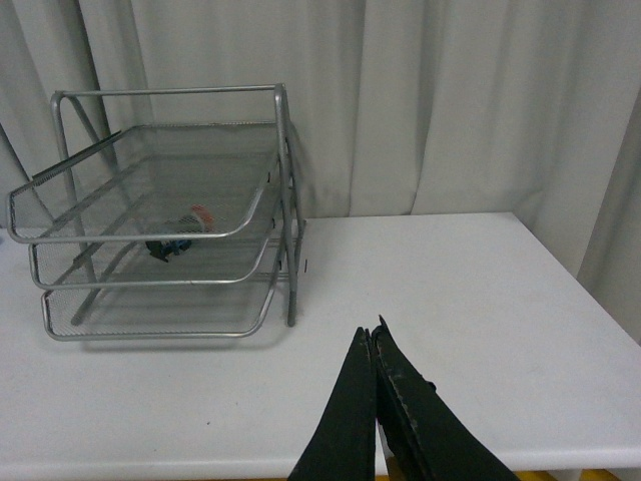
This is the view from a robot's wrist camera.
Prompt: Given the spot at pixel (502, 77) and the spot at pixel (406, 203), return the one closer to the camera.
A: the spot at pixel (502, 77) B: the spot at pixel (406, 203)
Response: A: the spot at pixel (502, 77)

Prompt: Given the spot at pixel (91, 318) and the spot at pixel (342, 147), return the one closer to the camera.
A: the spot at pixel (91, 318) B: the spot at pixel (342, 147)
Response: A: the spot at pixel (91, 318)

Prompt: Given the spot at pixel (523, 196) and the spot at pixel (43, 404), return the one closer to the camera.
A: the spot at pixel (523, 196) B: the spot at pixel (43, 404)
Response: B: the spot at pixel (43, 404)

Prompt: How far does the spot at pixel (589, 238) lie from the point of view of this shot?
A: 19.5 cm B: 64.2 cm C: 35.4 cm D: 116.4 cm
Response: B: 64.2 cm

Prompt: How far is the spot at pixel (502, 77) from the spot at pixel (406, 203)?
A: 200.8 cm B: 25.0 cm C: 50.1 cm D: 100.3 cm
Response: B: 25.0 cm

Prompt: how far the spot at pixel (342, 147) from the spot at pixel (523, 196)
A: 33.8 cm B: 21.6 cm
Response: A: 33.8 cm

